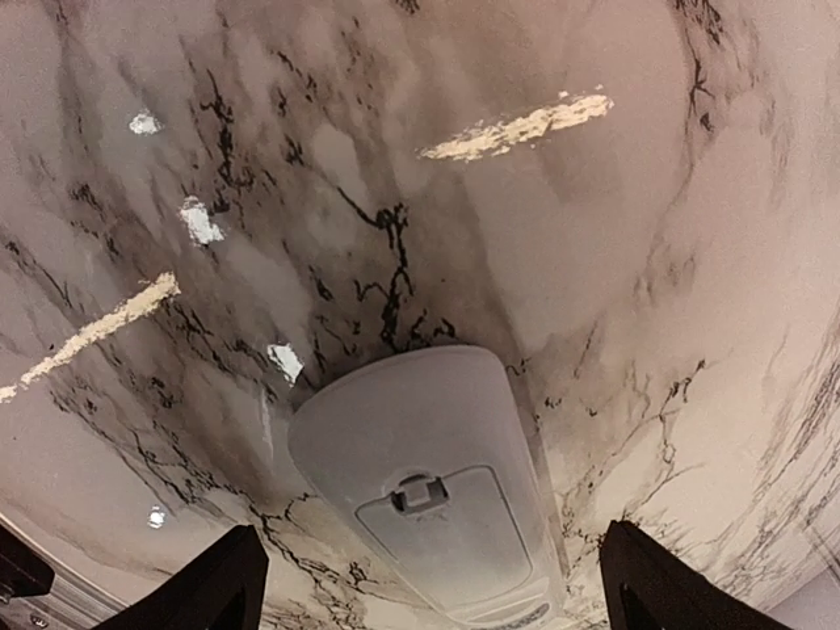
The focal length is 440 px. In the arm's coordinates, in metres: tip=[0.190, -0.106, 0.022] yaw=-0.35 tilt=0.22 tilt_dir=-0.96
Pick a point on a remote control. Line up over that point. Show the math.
Remote control: at (433, 492)
Going straight down, the gripper lands at: (432, 554)
Gap right in the picture ≈ 0.000 m
Gap up in the picture ≈ 0.028 m
Picture right, in the arm's axes = (cos(yaw), sin(yaw)) = (cos(-0.35), sin(-0.35)) = (0.939, -0.343)
Picture up, in the arm's axes = (-sin(yaw), cos(yaw)) = (0.343, 0.939)
Move = gap right × picture right + gap up × picture up = 0.000 × (0.939, -0.343) + 0.028 × (0.343, 0.939) = (0.010, 0.026) m
New position = tip + move = (0.190, -0.106) + (0.010, 0.026) = (0.200, -0.080) m
Distance to move = √(0.010² + 0.026²) = 0.028 m
Lined up before the move (within 0.02 m)? 0.028 ≥ 0.02, so no
